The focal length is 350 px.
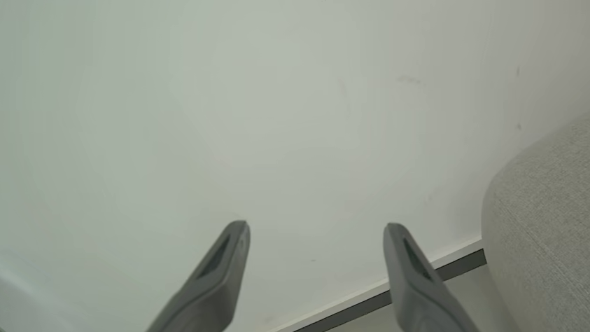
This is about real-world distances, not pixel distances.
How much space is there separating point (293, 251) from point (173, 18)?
0.496 m

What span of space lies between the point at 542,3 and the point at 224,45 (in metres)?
0.518

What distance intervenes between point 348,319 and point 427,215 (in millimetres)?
333

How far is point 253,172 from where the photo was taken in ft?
2.284

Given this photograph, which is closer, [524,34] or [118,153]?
[524,34]

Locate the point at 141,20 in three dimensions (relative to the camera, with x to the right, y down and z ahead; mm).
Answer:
(-260, -244, 626)

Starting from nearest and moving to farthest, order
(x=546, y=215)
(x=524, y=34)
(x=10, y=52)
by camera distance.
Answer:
(x=546, y=215) < (x=524, y=34) < (x=10, y=52)

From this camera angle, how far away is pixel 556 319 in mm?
243

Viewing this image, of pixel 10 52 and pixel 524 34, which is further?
pixel 10 52

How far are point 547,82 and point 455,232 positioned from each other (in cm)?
32.4

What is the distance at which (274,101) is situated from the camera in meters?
0.642

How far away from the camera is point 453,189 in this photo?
65.7 cm

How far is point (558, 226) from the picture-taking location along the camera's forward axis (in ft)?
0.898

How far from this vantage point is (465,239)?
27.23 inches

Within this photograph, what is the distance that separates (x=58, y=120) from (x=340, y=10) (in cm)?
57.7

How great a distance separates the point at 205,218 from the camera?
74.7 cm

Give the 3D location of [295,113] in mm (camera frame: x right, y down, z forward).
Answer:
(-1, -95, 645)

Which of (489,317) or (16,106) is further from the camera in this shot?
(16,106)

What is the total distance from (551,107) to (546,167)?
1.089 feet

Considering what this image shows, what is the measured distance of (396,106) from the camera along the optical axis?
0.616 metres

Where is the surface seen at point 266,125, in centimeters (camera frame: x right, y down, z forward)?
(-5.4, -7.5, 65.9)

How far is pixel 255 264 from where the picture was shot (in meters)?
0.775

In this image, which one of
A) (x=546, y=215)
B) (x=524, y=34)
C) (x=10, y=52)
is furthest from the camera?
(x=10, y=52)
